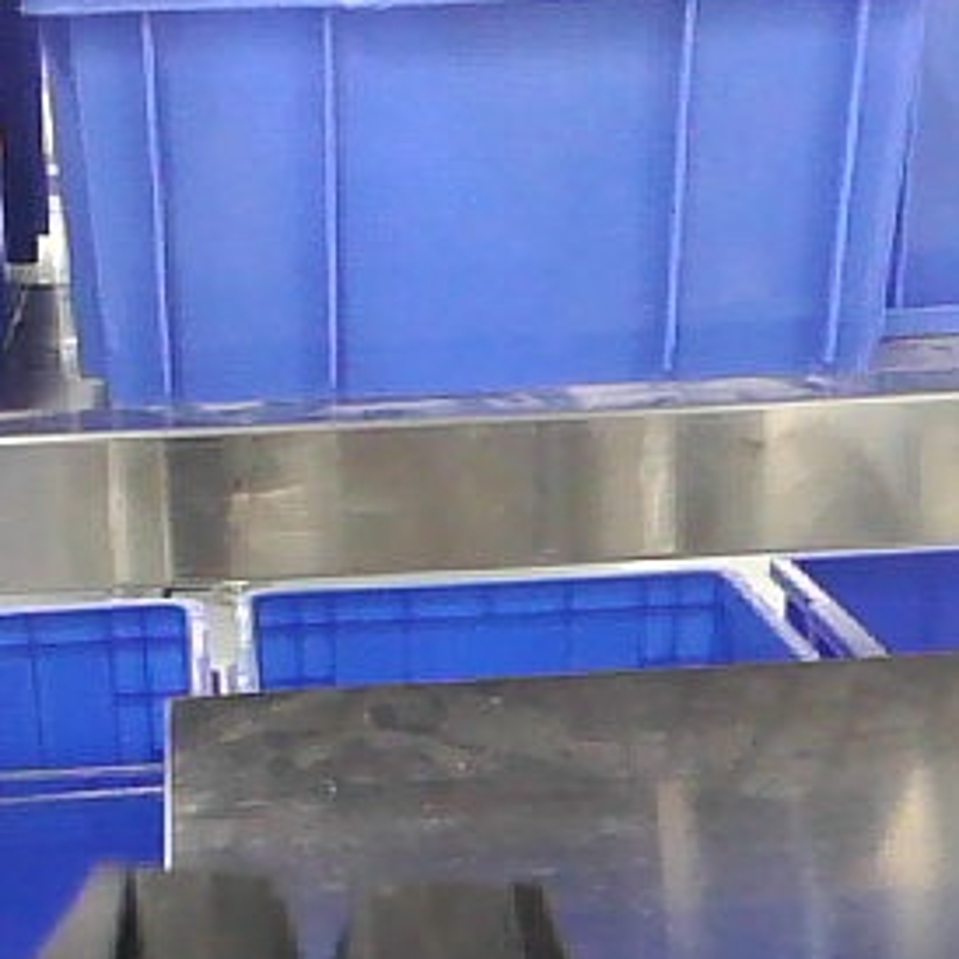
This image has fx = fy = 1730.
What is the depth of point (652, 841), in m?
0.537
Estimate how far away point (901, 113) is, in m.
0.660
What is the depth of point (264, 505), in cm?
62.7
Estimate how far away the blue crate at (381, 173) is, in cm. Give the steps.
True span: about 32.0 cm
Endpoints: (64, 186), (900, 153)
Apparent span = sqrt((900 - 64)^2 + (186 - 153)^2) = 837 px
Distance from the camera = focal length * true span / apparent span = 1730 * 32.0 / 837 = 66.1 cm
